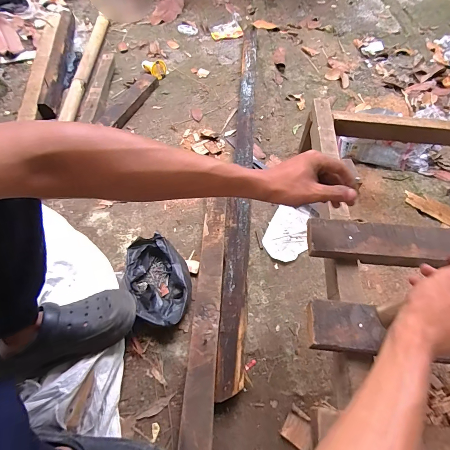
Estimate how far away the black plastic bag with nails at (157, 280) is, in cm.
69.5
